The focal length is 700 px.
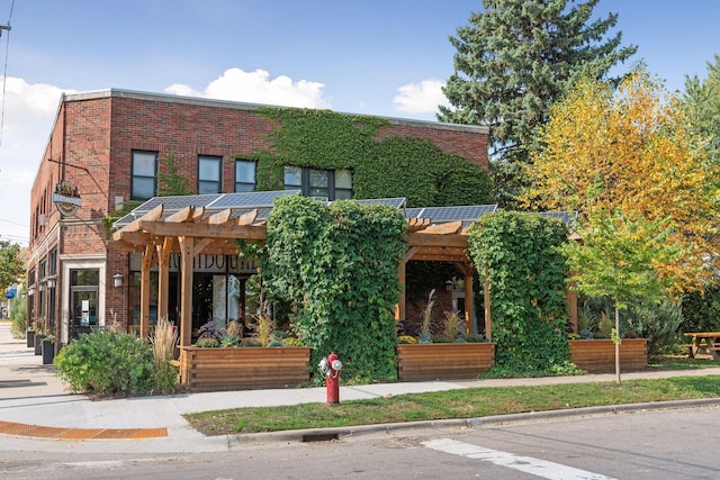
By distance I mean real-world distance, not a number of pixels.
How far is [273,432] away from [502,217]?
8.13 metres

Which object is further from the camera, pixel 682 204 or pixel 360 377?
pixel 682 204

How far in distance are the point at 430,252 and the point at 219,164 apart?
7909 millimetres

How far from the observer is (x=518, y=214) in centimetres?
1571

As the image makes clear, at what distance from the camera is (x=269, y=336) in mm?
14031

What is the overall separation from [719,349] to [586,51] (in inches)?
832

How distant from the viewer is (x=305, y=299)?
46.2 ft

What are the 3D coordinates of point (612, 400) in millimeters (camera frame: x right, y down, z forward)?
(4291, 2733, 11930)

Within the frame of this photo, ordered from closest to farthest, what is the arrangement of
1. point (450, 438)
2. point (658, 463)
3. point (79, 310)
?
point (658, 463)
point (450, 438)
point (79, 310)

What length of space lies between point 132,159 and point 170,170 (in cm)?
114

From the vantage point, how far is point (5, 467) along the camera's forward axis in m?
7.68

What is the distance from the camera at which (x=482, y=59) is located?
1565 inches

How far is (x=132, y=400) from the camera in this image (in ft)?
39.2

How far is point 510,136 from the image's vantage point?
123ft

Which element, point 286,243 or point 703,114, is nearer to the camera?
point 286,243

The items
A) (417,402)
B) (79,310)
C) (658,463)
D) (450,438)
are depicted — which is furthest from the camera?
(79,310)

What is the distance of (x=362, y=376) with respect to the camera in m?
14.1

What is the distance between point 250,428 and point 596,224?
8181 mm

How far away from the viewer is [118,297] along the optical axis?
20172 mm

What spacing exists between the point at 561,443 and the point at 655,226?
254 inches

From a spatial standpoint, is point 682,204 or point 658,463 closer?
point 658,463

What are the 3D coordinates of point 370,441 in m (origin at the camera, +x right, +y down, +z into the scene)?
(0.14, 2.66, 9.29)

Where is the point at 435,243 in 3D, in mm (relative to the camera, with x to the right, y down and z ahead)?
(1709, 76, 15805)
